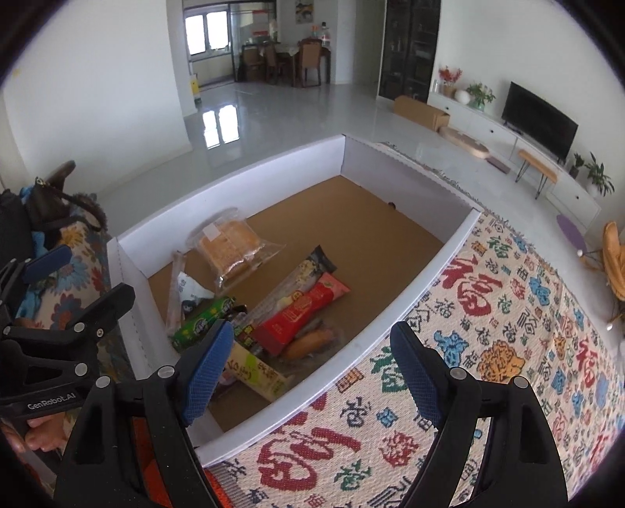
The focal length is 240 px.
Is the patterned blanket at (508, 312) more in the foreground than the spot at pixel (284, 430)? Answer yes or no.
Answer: no
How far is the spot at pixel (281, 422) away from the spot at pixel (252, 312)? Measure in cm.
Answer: 15.6 cm
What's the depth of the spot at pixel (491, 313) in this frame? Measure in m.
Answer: 0.306 m
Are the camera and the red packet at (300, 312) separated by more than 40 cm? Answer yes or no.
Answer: no
